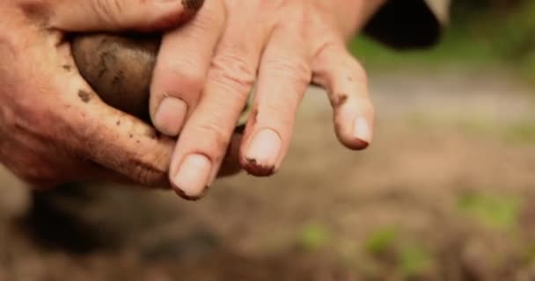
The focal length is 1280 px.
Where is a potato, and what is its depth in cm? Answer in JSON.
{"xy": [122, 70], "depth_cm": 53.9}
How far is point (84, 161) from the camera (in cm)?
55.4
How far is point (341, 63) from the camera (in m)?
0.573
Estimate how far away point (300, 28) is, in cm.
58.7
